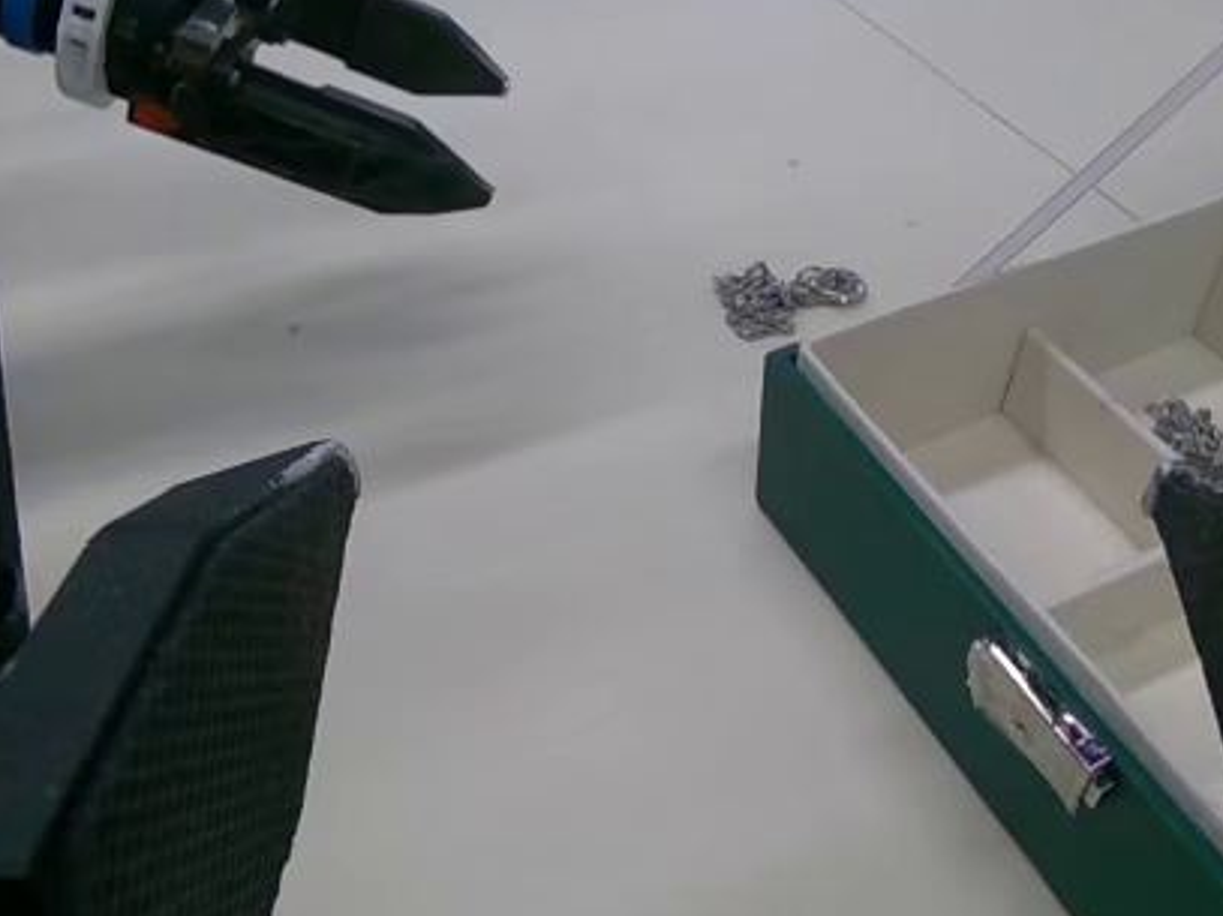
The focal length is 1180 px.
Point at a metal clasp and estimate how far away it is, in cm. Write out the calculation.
Position in the image: (1044, 725)
Edge pixels: (971, 649), (1102, 797)
Span in the image = sqrt((1102 - 971)^2 + (797 - 649)^2) = 198 px
Real span: about 3.7 cm
Depth = focal length * real span / span in the image = 1180 * 3.7 / 198 = 22.1 cm
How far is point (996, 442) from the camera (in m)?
0.341
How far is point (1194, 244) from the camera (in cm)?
34.3
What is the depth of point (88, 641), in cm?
6.4
